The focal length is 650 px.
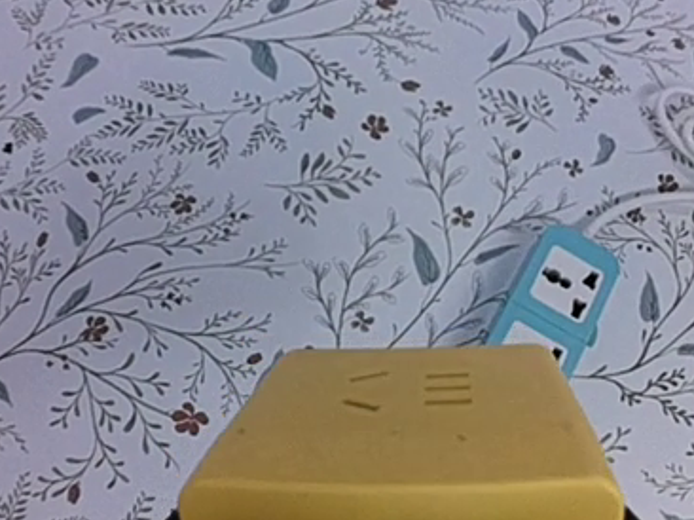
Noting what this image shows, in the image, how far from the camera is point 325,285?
1.196ft

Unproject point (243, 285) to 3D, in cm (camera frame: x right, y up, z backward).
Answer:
(-5.9, -1.5, -36.4)

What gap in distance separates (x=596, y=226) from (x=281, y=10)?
258 mm

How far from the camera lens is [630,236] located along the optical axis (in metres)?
0.378

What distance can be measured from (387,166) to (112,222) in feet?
0.562

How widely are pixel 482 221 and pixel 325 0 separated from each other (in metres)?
0.195

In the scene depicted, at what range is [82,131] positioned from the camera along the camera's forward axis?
1.294ft

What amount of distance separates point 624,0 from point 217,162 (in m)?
0.332

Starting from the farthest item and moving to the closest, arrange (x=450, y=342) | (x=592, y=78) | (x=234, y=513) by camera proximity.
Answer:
(x=592, y=78)
(x=450, y=342)
(x=234, y=513)

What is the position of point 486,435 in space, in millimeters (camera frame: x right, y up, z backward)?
(20, -25, -89)

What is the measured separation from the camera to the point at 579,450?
0.082m

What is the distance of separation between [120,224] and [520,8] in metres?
0.315

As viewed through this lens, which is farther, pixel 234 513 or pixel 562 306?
pixel 562 306

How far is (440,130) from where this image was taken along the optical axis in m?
0.399

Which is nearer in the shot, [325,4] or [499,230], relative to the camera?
[499,230]

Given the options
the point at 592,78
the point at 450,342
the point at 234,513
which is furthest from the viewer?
the point at 592,78

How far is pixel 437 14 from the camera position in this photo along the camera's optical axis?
430mm

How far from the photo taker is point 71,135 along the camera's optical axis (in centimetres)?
39.3

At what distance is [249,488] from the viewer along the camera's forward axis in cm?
7.9

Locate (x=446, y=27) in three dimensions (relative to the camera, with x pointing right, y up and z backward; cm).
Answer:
(6.8, 16.2, -42.7)

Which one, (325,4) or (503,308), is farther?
(325,4)

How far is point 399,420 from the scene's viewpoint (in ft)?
0.318

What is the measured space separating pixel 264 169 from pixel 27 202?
0.509ft
